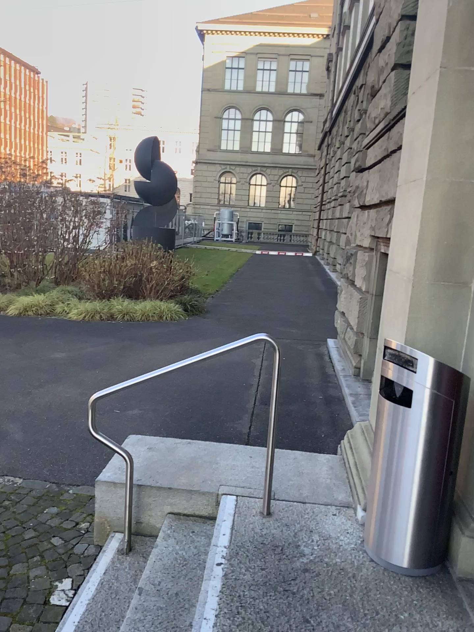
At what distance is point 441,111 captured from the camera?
2.51 m

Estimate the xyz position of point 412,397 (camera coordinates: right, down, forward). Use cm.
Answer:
(76, 38, 226)

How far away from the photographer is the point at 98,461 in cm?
409

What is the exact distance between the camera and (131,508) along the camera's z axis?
9.91 ft

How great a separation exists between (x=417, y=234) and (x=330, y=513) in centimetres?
155

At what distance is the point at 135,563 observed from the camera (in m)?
2.73

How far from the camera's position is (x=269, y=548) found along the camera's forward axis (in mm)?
2498

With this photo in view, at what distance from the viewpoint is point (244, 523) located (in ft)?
8.84

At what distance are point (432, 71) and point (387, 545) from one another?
88.6 inches

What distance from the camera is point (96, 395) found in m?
2.68

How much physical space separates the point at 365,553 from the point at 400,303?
126 centimetres

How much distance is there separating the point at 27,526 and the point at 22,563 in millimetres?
352

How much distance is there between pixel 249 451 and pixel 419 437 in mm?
1518

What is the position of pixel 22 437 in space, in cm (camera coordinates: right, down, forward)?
(-182, 109, 445)

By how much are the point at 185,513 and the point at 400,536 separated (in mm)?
1233

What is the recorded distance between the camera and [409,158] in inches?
107

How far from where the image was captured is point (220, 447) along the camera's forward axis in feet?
11.7

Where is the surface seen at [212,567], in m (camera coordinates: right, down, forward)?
(-0.10, 1.14, 2.30)
